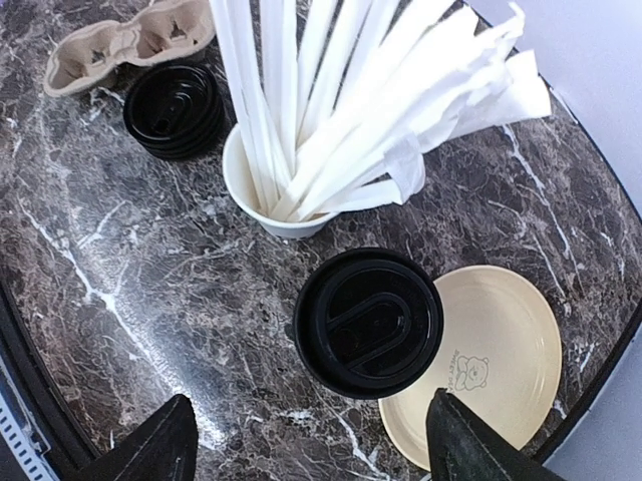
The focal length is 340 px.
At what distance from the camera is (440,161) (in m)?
0.333

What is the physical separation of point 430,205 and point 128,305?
0.305 metres

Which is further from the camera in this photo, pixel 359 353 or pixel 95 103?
pixel 95 103

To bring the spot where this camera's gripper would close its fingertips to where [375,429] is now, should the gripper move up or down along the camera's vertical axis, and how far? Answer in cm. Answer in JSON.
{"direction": "down", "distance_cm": 12.0}

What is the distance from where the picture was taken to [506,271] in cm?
28.5

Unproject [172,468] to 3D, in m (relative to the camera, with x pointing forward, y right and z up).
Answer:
(0.076, -0.039, -0.063)

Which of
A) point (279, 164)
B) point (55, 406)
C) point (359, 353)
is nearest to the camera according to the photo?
point (359, 353)

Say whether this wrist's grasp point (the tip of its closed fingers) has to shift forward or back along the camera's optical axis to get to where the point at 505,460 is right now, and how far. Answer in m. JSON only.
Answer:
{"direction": "back", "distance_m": 0.038}

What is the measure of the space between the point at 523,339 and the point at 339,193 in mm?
256

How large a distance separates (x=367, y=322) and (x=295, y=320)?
39mm

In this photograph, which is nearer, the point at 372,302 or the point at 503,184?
the point at 372,302

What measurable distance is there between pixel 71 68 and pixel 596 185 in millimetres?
688

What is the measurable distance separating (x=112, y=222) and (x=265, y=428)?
0.243m

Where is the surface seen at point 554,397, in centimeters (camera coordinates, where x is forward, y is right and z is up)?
(27.1, 25.2, -16.2)

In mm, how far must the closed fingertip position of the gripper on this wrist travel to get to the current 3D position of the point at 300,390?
205

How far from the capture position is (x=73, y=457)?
0.817 ft

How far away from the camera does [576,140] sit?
0.356 m

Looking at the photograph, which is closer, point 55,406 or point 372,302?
point 372,302

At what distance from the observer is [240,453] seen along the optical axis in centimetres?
26.7

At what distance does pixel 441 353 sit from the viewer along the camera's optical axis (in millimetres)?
290

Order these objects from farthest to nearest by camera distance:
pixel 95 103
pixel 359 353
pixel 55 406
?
pixel 95 103
pixel 55 406
pixel 359 353

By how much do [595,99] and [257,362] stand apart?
543 millimetres

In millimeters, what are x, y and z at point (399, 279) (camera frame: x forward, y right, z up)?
(184, 48, -21)

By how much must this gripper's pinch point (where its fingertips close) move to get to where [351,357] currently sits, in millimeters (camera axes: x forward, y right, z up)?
(79, 20, -9)

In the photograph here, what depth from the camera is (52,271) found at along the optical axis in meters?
0.287

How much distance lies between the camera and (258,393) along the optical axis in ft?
0.917

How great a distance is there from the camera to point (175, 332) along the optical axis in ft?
0.936
